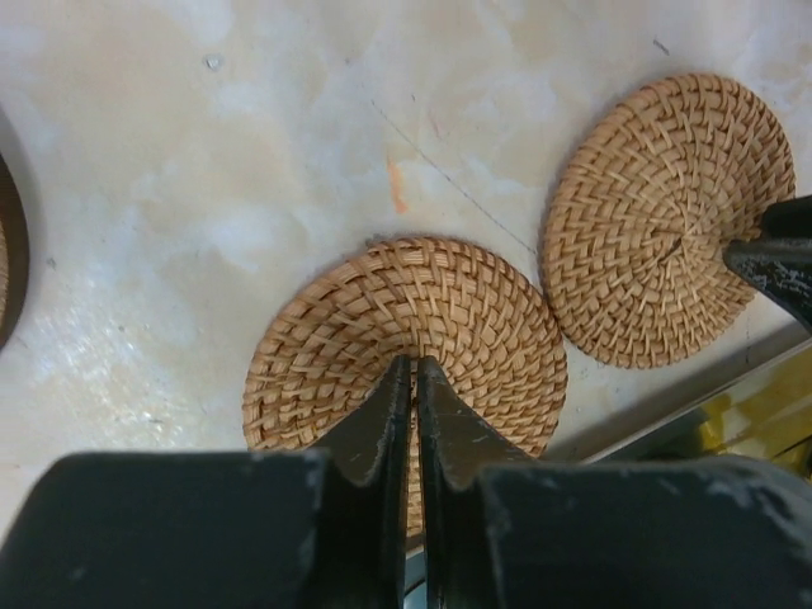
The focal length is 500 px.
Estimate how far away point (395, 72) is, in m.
0.130
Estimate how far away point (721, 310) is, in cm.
18.4
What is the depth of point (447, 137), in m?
0.139
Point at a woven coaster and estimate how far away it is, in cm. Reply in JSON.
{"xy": [678, 174], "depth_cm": 15.9}
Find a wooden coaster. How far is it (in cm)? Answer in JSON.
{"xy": [13, 221], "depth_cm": 11.3}
